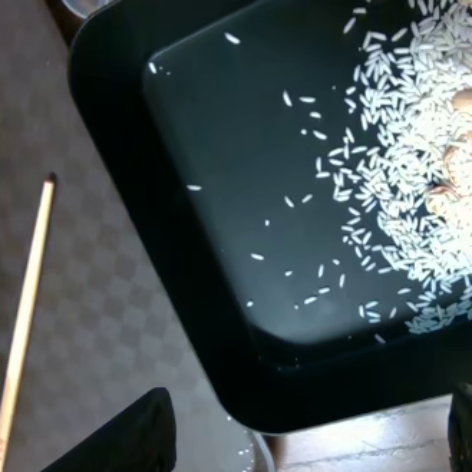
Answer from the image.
Give the horizontal offset in the image from the fingertips to the black tray at pixel column 207, row 307. Answer: left: 4.5 cm
How far past the fingertips, in the pointing direction, is the black tray at pixel column 207, row 307? Answer: 11.6 cm
